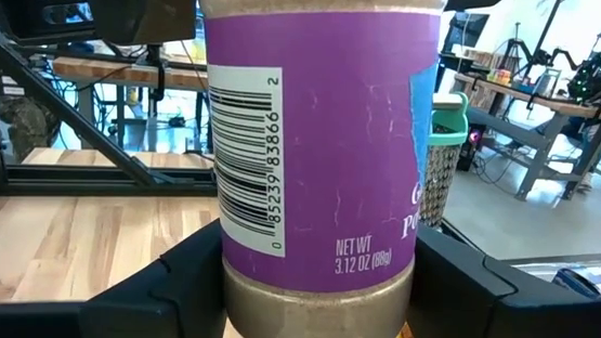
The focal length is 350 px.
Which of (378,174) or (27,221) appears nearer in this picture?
(378,174)

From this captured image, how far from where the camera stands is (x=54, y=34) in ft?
0.386

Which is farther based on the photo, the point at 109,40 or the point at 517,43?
the point at 517,43

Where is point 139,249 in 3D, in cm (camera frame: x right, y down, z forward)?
(-21.5, 10.7, 45.7)

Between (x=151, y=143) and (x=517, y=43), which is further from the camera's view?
(x=517, y=43)

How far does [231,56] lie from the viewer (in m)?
0.062

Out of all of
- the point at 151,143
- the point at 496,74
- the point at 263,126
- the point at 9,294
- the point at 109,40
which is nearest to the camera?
the point at 263,126

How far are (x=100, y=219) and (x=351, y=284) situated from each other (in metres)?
0.528

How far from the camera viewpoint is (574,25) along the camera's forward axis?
3.743 m

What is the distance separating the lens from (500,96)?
359.7 cm

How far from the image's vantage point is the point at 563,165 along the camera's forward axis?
3519mm

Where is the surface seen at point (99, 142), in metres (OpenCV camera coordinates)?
(-0.304, -0.040, 0.517)

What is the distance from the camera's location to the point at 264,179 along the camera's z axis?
0.065 metres

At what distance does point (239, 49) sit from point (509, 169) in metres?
4.073

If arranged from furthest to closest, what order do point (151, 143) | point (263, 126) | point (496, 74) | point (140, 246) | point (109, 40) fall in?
point (496, 74) → point (151, 143) → point (140, 246) → point (109, 40) → point (263, 126)

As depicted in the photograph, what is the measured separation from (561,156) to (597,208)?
0.545 metres

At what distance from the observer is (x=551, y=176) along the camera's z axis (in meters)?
3.190

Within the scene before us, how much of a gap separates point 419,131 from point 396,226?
0.063 feet

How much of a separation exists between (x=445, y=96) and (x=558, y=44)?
4276 mm

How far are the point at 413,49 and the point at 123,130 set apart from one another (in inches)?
110.76

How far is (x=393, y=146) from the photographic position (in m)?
0.065

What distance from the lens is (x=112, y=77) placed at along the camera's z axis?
1370 millimetres

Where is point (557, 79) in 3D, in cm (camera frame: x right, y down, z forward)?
(230.6, -80.2, 324.3)
